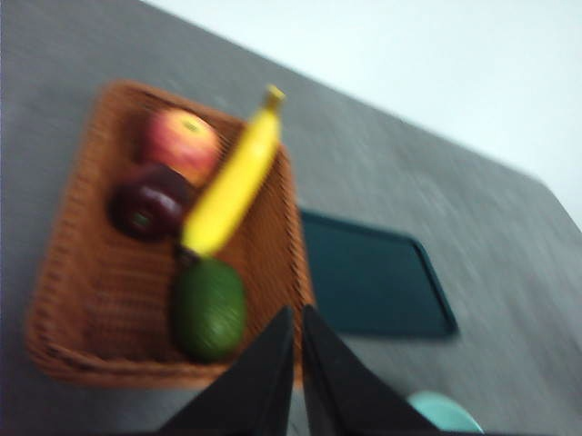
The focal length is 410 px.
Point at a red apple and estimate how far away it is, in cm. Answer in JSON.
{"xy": [179, 143], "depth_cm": 36.4}
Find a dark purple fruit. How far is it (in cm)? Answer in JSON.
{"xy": [148, 202], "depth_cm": 32.5}
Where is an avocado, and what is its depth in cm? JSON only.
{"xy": [209, 308], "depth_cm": 29.9}
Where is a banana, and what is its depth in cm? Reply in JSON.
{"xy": [232, 177], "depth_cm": 39.5}
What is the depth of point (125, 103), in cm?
38.9
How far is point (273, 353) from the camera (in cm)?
9.2
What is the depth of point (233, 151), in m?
0.447
